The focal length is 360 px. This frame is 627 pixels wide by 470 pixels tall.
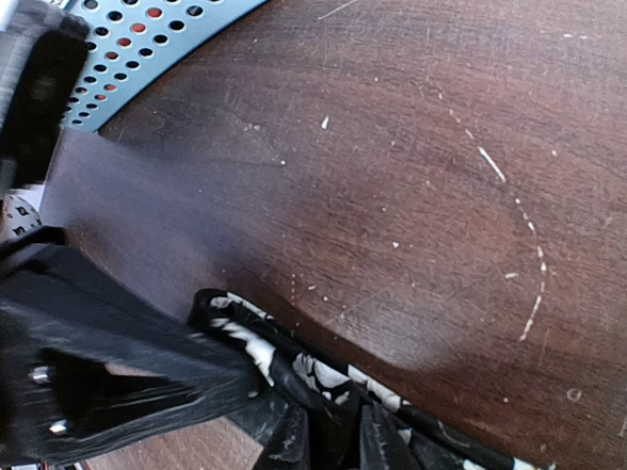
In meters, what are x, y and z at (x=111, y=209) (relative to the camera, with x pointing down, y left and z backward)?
(-0.016, 0.132, -0.211)

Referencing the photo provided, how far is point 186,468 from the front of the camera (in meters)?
0.139

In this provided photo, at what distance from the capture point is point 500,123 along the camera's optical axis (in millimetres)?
91

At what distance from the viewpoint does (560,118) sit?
8.1 cm

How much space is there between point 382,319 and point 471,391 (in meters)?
0.033

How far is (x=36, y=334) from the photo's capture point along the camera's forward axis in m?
0.074

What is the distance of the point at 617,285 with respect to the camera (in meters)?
0.067

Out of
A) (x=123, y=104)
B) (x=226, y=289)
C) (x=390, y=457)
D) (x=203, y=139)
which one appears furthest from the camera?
(x=123, y=104)

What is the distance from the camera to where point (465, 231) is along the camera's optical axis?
0.093 meters

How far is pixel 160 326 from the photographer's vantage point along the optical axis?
98 millimetres

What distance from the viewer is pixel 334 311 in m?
0.111

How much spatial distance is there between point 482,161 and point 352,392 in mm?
75

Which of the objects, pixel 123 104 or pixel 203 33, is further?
pixel 123 104

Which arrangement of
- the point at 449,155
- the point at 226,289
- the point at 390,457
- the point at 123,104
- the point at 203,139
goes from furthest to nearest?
1. the point at 123,104
2. the point at 203,139
3. the point at 226,289
4. the point at 449,155
5. the point at 390,457

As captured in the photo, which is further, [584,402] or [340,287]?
[340,287]

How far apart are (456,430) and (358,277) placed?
0.054 meters

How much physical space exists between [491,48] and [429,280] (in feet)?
0.248

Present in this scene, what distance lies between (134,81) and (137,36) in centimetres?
4.5

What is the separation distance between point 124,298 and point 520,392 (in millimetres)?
116

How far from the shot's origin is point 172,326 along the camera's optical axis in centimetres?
10.1

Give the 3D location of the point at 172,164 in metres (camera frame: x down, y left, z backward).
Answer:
(-0.036, 0.074, -0.177)

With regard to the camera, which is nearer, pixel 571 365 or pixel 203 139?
pixel 571 365

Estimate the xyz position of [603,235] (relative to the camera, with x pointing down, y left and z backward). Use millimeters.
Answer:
(0, -73, -71)
